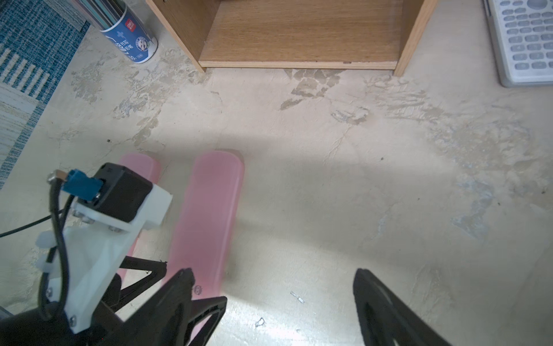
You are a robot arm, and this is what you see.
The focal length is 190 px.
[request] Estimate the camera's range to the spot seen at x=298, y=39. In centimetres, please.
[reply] roughly 29.3 centimeters
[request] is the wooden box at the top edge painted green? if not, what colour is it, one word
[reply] Brown
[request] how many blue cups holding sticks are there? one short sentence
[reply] There is one blue cup holding sticks.
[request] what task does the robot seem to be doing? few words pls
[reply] handling the long flat rounded pieces
